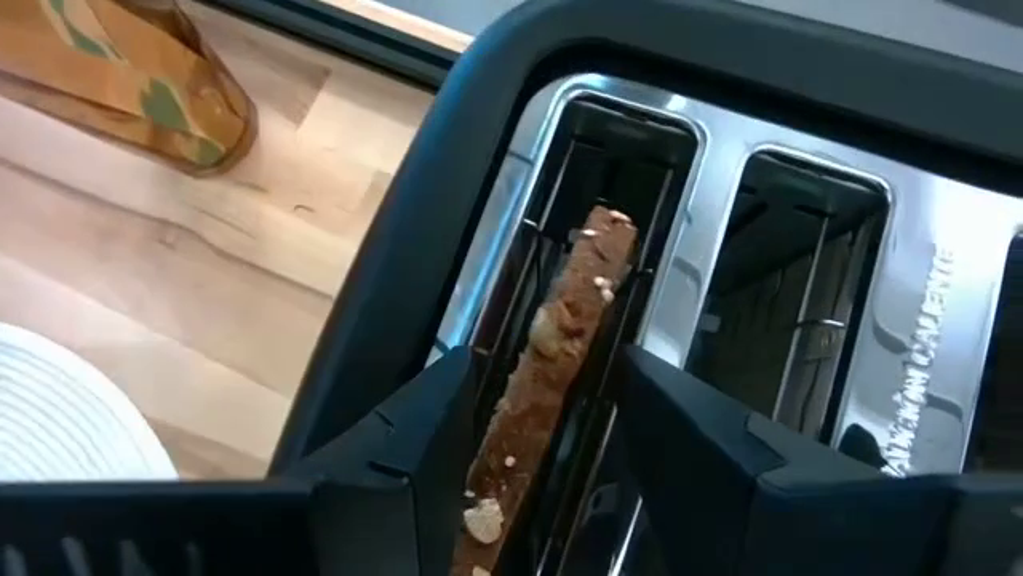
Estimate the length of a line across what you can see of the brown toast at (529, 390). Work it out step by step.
Physical span ≈ 1.2 cm
Edges: (508, 381), (564, 406)
Span in the image = √((564 - 508)² + (406 - 381)²) = 61 px
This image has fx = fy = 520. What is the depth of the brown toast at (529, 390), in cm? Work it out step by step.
Depth = focal length × physical span / span in the image = 520 × 1.2 / 61 = 10.2 cm
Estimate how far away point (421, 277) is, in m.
0.11
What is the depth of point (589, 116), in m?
0.12
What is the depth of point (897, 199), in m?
0.11
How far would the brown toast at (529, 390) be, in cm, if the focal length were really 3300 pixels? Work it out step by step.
Depth = focal length × physical span / span in the image = 3300 × 1.2 / 61 = 64.9 cm
